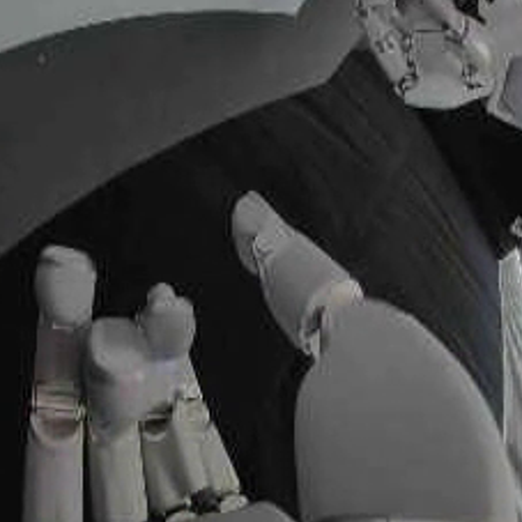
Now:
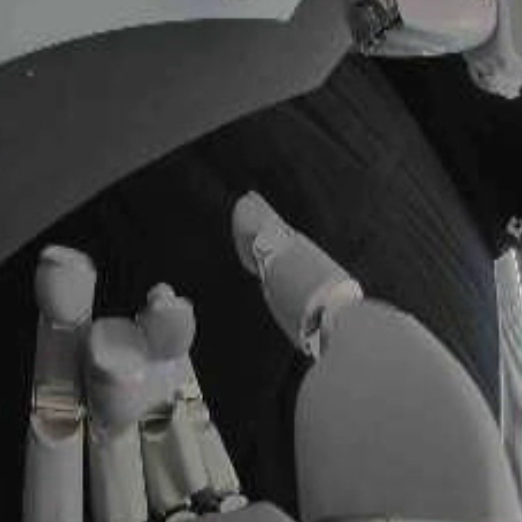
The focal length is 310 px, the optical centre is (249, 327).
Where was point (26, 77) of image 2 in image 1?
[33, 65]
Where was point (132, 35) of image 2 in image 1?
[140, 26]
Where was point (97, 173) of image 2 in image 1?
[103, 165]
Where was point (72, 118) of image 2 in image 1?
[79, 109]
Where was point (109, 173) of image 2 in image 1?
[114, 166]
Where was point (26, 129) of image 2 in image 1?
[32, 119]
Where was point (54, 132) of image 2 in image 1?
[60, 122]
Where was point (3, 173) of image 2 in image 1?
[9, 163]
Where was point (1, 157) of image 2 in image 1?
[7, 146]
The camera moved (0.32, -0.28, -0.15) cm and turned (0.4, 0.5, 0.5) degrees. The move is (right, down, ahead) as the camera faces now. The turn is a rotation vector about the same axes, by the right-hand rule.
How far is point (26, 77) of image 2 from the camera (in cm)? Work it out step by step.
Match in image 1: (33, 65)
Lens distortion: too large to triangulate
Estimated depth ~ 13.9 cm
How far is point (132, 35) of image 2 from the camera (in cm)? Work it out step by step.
Match in image 1: (140, 26)
Lens distortion: too large to triangulate
Estimated depth ~ 18.7 cm
